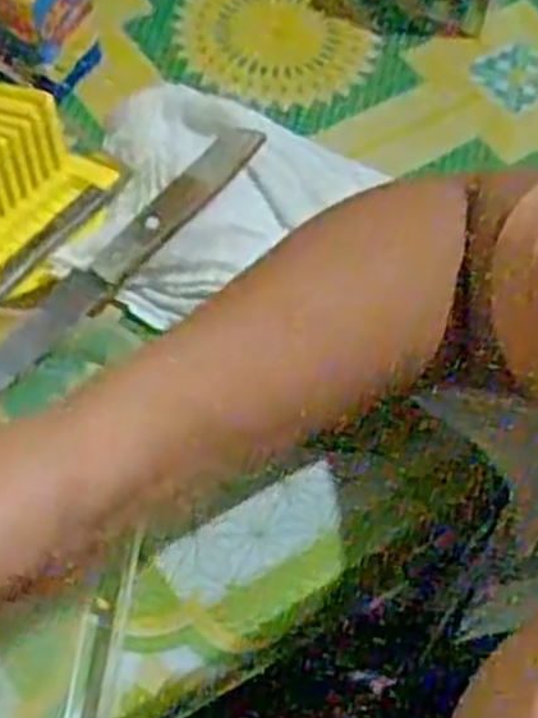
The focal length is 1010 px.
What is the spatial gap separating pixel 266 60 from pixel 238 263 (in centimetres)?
15.3

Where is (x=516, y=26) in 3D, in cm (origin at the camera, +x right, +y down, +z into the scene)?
(14.2, -18.7, 59.9)

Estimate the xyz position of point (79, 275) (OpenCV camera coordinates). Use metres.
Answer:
(-0.086, -0.037, 0.473)

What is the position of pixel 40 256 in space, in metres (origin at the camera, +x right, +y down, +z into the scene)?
(-0.104, -0.045, 0.474)

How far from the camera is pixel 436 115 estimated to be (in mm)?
572

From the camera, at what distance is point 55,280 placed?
0.470 metres

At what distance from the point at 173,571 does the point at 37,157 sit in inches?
8.18

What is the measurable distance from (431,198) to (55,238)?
181 millimetres

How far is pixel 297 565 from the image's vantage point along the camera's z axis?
42.4cm

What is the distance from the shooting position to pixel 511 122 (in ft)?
1.875

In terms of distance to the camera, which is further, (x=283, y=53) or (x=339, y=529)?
(x=283, y=53)

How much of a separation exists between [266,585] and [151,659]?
0.057 metres

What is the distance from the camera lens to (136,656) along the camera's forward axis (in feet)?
1.292

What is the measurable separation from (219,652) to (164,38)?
0.347 m

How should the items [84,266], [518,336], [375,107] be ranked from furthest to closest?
[375,107]
[84,266]
[518,336]

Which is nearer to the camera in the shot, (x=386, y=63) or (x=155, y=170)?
(x=155, y=170)

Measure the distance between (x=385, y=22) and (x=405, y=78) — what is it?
4.0 centimetres

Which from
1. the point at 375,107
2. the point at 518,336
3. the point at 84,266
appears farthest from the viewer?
the point at 375,107

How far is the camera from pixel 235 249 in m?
0.482

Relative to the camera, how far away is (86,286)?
474mm

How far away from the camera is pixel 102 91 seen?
56.8 cm

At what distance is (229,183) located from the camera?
0.498 metres

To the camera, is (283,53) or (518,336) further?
(283,53)
